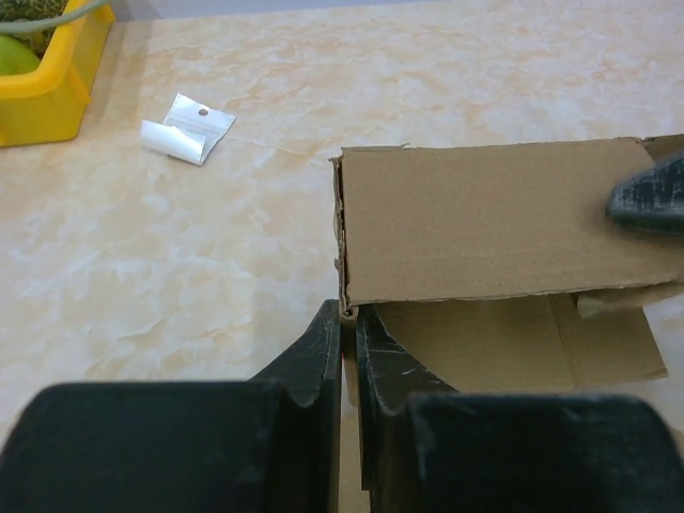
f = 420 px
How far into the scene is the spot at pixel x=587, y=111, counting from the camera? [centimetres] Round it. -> 37 cm.
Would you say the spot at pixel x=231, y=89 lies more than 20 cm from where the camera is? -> Yes.
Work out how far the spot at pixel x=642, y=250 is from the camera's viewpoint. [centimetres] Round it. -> 12 cm.
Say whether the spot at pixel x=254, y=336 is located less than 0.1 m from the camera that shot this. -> No.
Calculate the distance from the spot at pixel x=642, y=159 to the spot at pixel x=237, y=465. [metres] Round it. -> 0.16 m.
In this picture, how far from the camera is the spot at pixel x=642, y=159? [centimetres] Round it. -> 14 cm.
